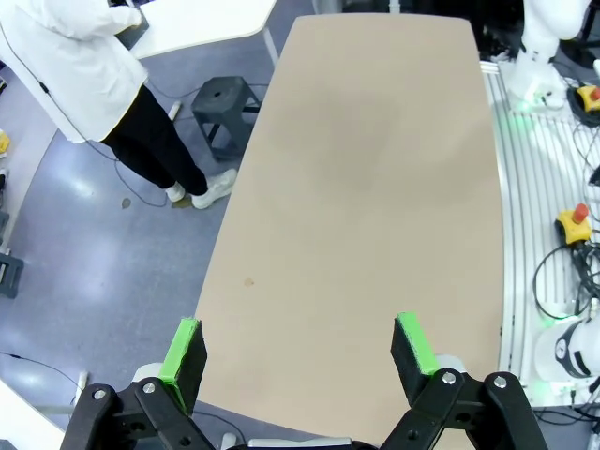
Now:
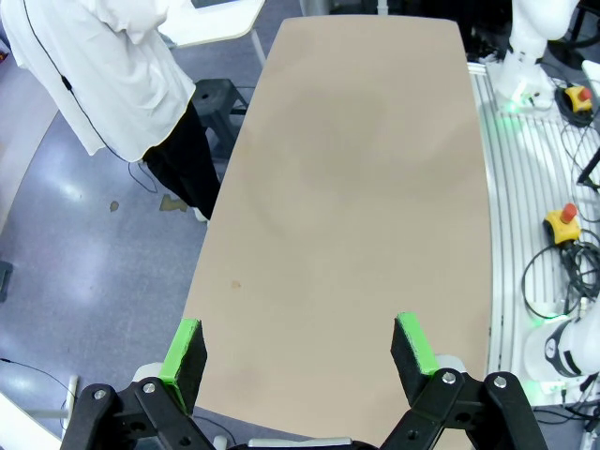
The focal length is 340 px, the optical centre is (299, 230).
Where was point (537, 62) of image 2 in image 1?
[550, 61]
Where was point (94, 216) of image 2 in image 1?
[105, 213]
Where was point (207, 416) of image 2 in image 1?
[218, 413]
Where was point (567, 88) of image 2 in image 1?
[579, 88]
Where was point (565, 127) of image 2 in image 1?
[577, 127]
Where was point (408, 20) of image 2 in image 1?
[420, 18]
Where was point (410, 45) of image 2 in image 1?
[422, 43]
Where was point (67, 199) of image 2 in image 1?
[78, 196]
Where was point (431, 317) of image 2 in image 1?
[443, 316]
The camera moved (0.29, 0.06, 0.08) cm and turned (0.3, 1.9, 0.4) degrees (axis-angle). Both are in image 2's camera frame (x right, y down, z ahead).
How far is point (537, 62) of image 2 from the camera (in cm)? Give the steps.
Match in image 1: (550, 61)
Lens distortion: too large to triangulate
Depth by eye ≈ 76.0 cm
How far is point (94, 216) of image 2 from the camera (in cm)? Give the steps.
Match in image 1: (105, 213)
Lens distortion: too large to triangulate
Depth by eye ≈ 204.0 cm
